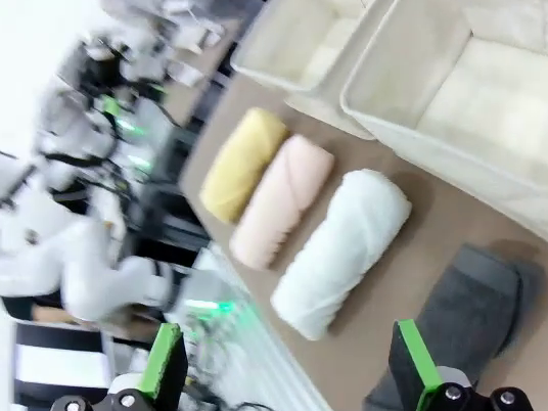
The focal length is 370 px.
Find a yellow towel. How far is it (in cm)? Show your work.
Location: (238, 167)
Edges: (212, 213), (270, 113)
Size in the image = sqrt((270 - 212)**2 + (213 - 113)**2) = 116 px
Actual size ~ 21.5 cm
Distance from the camera = focal length * actual size / size in the image = 370 * 21.5 / 116 = 68.6 cm
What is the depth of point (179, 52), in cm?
209.5
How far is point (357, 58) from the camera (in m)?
0.406
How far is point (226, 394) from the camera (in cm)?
84.8
